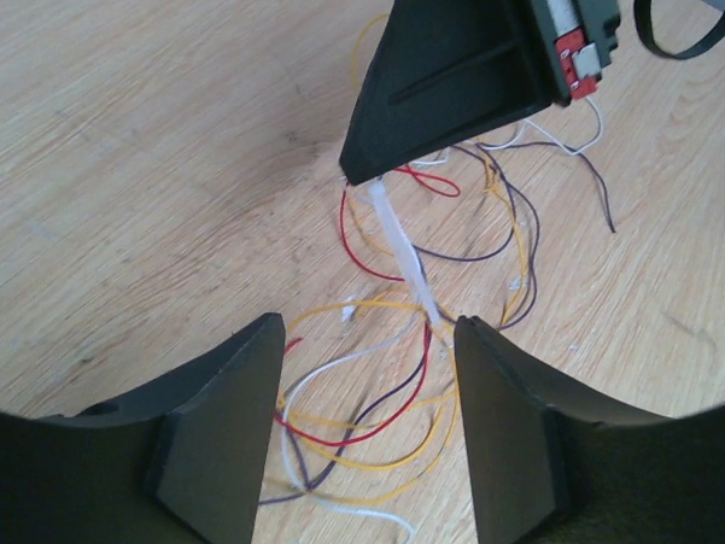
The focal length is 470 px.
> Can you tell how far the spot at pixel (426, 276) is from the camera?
300 mm
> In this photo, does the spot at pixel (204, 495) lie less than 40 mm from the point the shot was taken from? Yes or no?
No
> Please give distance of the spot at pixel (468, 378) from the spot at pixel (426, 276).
180 mm
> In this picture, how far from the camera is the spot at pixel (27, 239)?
265 mm
